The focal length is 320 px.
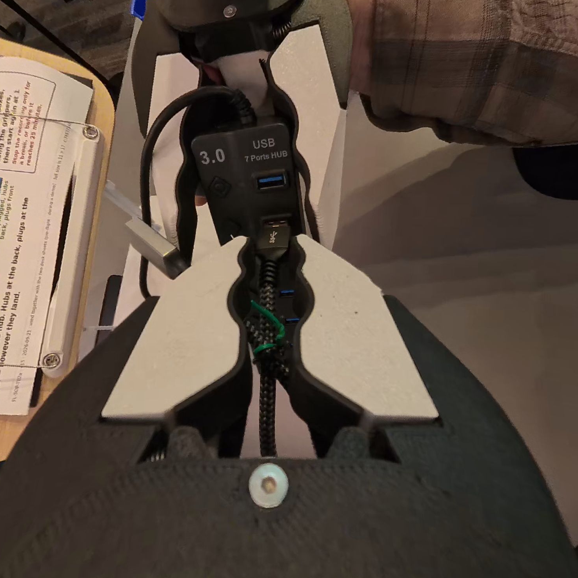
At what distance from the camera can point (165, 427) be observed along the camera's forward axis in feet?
0.20

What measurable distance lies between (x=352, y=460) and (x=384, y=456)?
0.038 feet

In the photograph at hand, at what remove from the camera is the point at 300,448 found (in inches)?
13.52

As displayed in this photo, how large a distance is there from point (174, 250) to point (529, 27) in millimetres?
247

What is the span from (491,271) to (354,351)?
0.28 meters

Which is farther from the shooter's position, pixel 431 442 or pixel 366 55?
pixel 366 55

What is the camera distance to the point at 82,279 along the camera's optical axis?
0.26m

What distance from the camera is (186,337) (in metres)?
0.08

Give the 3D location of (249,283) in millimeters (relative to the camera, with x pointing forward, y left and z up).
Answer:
(136, 18, 3)

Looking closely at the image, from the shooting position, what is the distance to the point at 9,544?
47 mm

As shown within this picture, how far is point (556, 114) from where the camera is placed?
22.1 cm

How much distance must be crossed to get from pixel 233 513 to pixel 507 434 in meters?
0.05

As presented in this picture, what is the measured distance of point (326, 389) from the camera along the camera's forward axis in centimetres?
6.9

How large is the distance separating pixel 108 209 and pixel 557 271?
57.0 cm

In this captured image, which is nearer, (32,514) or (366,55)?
(32,514)

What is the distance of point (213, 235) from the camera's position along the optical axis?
0.41 metres

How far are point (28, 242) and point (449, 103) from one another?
1.100ft

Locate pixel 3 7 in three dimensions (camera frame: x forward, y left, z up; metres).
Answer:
(2.198, 2.265, 2.224)

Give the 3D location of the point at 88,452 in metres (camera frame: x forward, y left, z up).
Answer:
(0.057, 0.036, -0.029)

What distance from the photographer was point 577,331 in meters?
0.28
